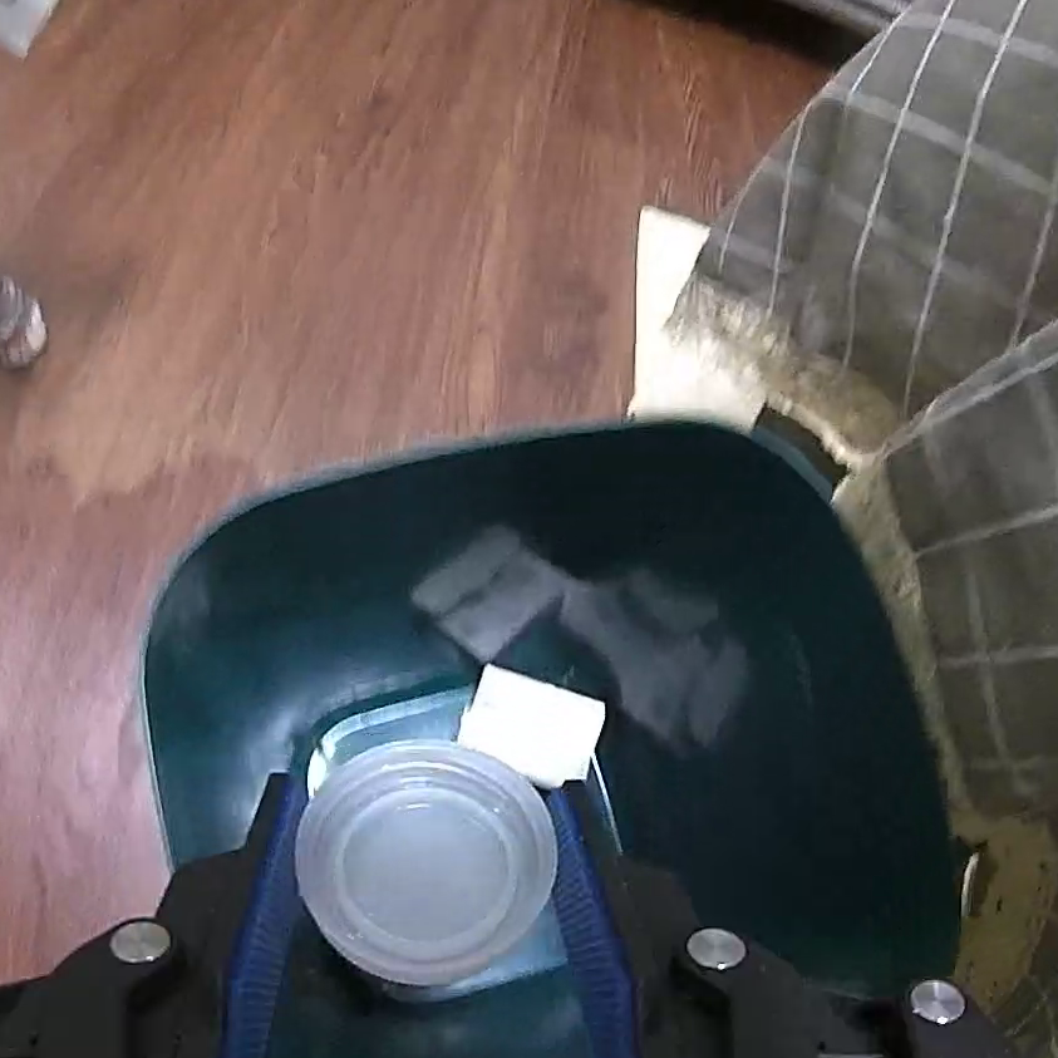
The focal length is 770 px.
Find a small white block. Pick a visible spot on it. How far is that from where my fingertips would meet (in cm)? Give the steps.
Where the fingertips would meet: pixel (423, 804), depth ≈ 13.1 cm
Small white block: pixel (545, 732), depth ≈ 43.9 cm
Ahead = object depth - fingertip depth = 43.9 - 13.1 = 30.8 cm
Right of the fingertips ≈ 7.0 cm
Down from the fingertips ≈ 4.0 cm
Distance = √(ahead² + right² + down²) = √(30.8² + 7.0² + 4.0²) = 31.8 cm
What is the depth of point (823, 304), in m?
0.251
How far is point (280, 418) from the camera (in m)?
0.546
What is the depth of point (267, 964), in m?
0.085
